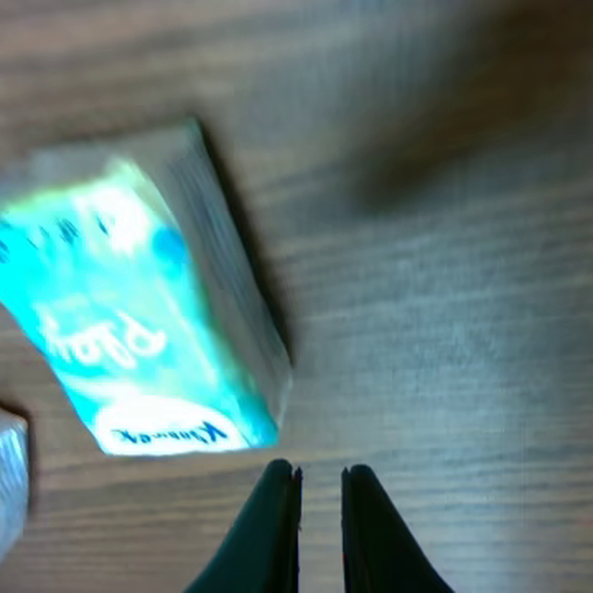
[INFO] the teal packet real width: 1.9 in
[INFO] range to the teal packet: 3.7 in
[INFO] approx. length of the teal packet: 2.9 in
